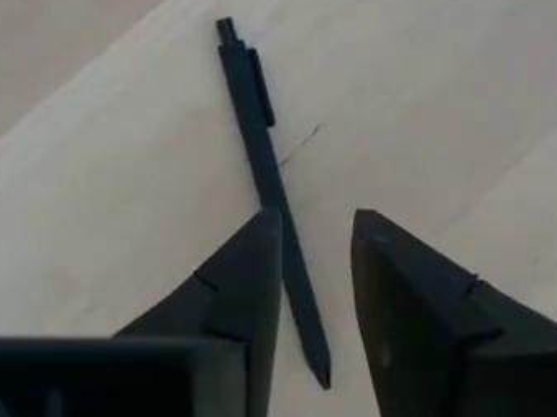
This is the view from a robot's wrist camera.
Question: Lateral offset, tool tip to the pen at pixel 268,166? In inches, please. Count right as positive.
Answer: -0.4

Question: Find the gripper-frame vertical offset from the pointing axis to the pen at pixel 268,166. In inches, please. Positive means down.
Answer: 0.8

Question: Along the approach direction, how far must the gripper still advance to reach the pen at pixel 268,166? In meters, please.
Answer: 0.091

